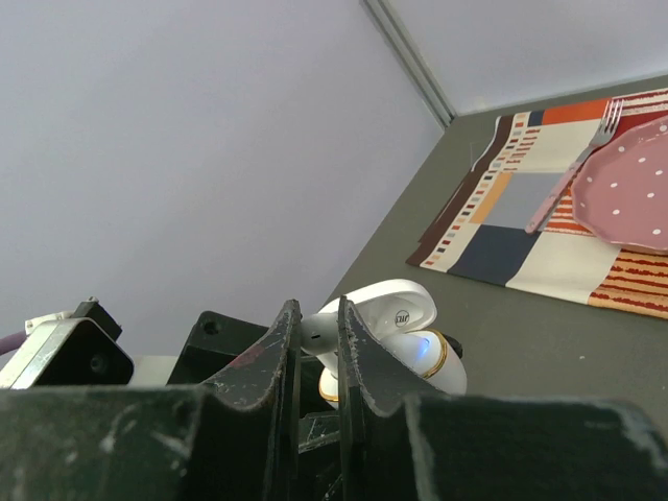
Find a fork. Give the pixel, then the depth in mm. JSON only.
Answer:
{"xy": [585, 157], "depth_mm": 521}

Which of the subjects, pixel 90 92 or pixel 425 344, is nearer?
pixel 425 344

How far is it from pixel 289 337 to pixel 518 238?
18.71 inches

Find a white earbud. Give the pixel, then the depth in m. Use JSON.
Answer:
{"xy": [320, 334], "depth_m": 0.146}

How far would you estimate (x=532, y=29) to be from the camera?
2.043ft

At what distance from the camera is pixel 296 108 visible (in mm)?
690

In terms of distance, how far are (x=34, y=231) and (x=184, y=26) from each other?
1.142ft

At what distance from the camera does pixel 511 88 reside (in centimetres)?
72.8

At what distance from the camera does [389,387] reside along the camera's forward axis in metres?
0.075

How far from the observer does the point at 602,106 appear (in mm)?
549

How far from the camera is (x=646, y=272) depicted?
0.381m

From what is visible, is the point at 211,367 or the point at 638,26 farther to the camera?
the point at 638,26

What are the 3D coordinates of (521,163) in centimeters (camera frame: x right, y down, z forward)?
(27.7, -13.4, 60.0)

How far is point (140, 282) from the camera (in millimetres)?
591

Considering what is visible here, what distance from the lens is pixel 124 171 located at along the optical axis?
1.852ft

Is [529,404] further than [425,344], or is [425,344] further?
[425,344]

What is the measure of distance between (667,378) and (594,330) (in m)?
0.068

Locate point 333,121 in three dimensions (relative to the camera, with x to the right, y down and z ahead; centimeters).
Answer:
(-0.1, -23.6, 72.9)

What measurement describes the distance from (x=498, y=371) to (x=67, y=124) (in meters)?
0.598
